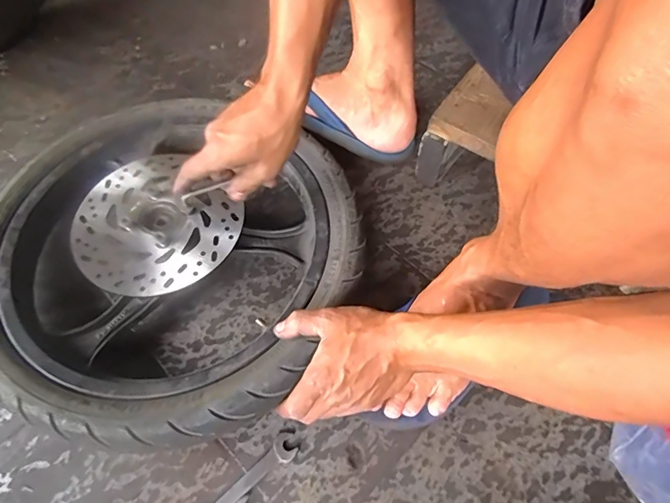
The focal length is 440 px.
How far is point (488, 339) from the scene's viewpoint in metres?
0.340

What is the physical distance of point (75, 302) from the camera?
51.9cm

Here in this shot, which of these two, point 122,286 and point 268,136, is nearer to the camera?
point 268,136

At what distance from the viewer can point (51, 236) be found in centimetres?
53.3

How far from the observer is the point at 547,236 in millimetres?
229

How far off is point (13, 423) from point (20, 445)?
1.12 inches

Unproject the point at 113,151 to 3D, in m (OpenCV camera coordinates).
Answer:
(-0.294, -0.132, 0.576)

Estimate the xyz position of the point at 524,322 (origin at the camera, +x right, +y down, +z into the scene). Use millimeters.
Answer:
(137, 51, 327)

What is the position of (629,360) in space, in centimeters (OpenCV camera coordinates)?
(17.2, 6.4, 26.6)

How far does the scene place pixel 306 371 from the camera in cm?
41.4

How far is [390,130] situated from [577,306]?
0.356 meters

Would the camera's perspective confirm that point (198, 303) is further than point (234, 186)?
Yes

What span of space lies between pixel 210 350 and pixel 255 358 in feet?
0.324

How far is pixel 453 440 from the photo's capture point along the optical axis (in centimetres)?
45.7

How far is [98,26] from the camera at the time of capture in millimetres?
784

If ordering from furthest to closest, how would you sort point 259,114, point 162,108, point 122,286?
point 162,108 > point 122,286 > point 259,114

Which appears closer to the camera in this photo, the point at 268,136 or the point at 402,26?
the point at 268,136

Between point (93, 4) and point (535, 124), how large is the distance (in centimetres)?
89.5

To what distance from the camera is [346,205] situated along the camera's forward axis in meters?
0.516

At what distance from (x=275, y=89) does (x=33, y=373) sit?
1.171 feet

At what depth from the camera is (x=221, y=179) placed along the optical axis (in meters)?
0.459

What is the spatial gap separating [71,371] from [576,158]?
46.3 cm

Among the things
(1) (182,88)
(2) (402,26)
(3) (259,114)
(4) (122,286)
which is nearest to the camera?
(3) (259,114)
